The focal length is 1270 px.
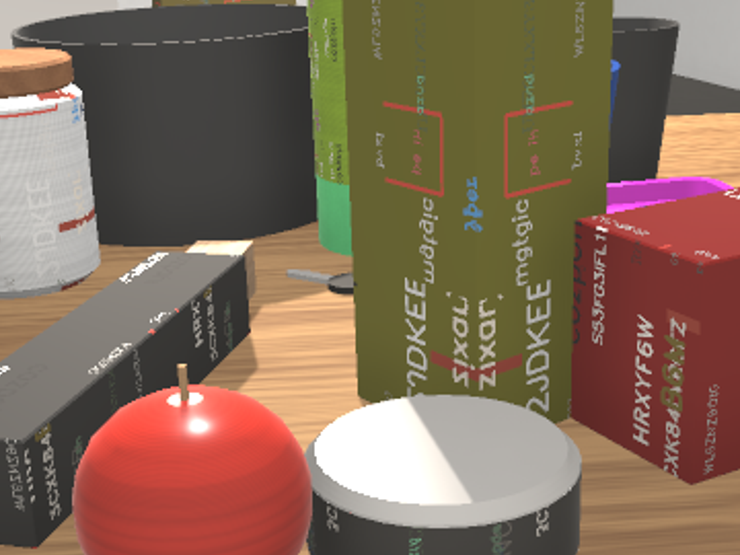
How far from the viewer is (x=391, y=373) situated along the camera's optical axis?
0.49 meters

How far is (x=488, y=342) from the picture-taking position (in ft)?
1.47

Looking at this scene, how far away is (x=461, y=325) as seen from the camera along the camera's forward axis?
0.45 meters

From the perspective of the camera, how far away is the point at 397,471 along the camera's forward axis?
37.0 cm

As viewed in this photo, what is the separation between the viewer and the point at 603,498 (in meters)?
0.42

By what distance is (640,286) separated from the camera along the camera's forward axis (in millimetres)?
434

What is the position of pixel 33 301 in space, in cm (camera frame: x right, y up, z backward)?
(-17.0, -1.2, -64.2)

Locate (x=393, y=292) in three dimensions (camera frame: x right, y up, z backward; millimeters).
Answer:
(9, -6, -476)

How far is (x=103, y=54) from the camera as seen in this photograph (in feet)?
2.28

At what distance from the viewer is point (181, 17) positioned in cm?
87.8
